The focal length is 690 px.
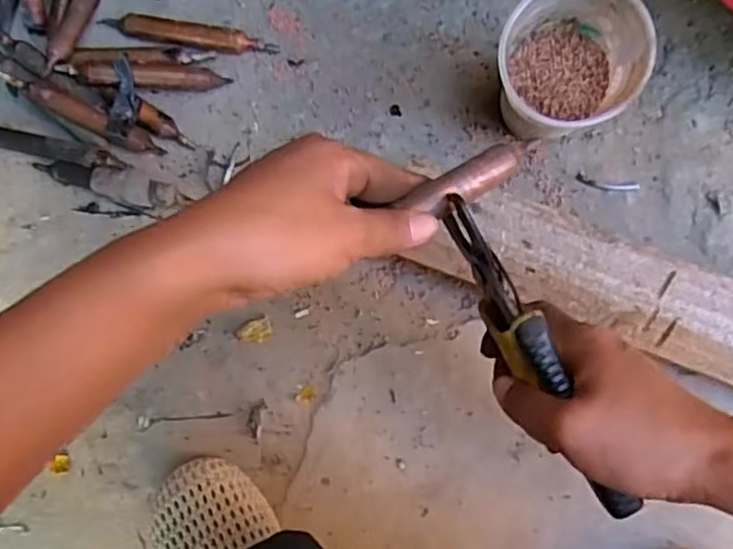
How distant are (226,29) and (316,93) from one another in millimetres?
88

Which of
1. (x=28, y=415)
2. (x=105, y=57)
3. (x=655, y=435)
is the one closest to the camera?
(x=28, y=415)

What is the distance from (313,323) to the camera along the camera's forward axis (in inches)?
22.11

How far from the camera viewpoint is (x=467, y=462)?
54.6cm

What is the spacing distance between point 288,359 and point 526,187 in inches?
9.29

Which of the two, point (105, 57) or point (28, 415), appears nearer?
point (28, 415)

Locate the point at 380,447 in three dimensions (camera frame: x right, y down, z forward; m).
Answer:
(0.011, 0.140, 0.552)

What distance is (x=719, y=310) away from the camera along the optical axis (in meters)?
0.501

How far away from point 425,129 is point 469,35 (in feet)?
0.267

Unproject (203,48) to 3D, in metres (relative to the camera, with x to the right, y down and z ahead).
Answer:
(-0.134, -0.185, 0.563)

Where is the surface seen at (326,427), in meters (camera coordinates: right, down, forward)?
(-0.033, 0.126, 0.556)

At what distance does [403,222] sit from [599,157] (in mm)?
288

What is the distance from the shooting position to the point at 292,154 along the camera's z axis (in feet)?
0.952

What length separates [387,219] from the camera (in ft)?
1.033

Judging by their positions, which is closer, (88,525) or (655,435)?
(655,435)

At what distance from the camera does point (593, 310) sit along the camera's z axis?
0.503m

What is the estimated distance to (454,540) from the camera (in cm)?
54.6

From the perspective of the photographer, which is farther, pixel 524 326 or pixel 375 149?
pixel 375 149

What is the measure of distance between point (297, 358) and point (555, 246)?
0.218 metres

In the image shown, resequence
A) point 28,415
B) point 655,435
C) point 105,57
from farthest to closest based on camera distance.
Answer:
point 105,57
point 655,435
point 28,415

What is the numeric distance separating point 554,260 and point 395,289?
0.125 metres

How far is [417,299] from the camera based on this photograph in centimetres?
55.8

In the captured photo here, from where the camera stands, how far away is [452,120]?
0.562 m
